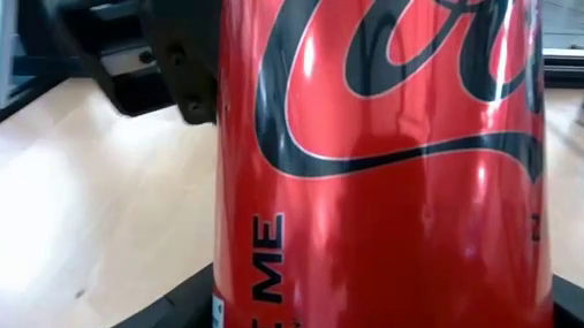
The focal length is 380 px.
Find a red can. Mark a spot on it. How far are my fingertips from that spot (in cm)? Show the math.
Where the fingertips would meet: at (358, 270), depth ≈ 10.9 cm
Red can: at (382, 304), depth ≈ 5.6 cm
Ahead = object depth − fingertip depth = 5.6 − 10.9 = -5.3 cm
Right of the fingertips ≈ -0.2 cm
Down from the fingertips ≈ -0.4 cm
Total distance = √(ahead² + right² + down²) = √((-5.3)² + (-0.2)² + (-0.4)²) = 5.3 cm
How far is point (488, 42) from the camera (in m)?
0.057
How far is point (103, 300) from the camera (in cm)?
16.6
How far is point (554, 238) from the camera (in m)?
0.216
